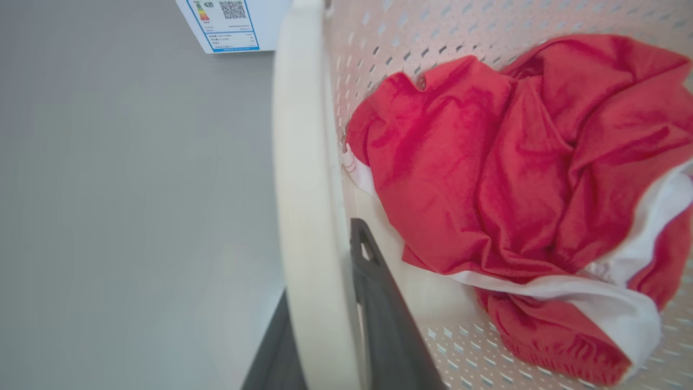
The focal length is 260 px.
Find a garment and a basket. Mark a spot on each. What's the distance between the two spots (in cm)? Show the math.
Garment: pixel (523, 161), depth: about 16.7 cm
Basket: pixel (352, 41), depth: about 13.5 cm
Difference in the image plane: about 12.5 cm
Depth difference = 16.7 - 13.5 = 3.2 cm
Total distance = sqrt(difference in the image plane^2 + depth difference^2) = sqrt(12.5^2 + 3.2^2) = 12.9 cm
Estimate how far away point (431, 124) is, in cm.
18.7
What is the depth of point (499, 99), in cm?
17.9
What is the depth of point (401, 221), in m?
0.184
